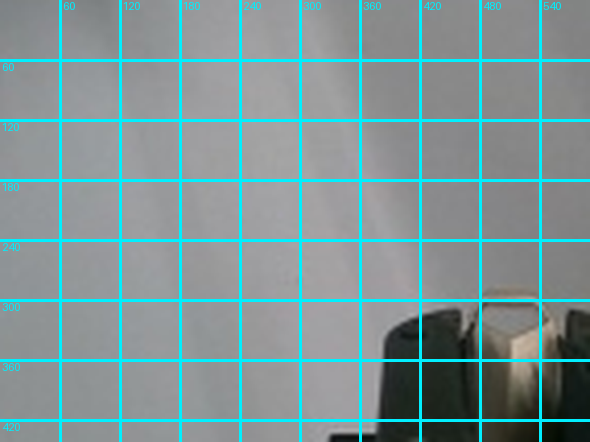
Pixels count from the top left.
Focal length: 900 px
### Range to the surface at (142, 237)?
It's roughly 0.259 m from the lens.

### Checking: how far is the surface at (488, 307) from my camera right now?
I'd say 0.105 m.

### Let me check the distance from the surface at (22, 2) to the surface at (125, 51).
Straight line: 0.041 m.

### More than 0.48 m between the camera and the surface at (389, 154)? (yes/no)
No

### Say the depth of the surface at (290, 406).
About 0.229 m from the camera.

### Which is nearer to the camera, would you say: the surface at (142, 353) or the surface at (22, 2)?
The closer one is the surface at (142, 353).

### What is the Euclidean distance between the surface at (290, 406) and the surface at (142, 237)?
Somewhere around 0.066 m.

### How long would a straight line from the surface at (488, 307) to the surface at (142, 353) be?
Roughly 0.155 m in a straight line.

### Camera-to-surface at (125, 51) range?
Estimated at 0.287 m.

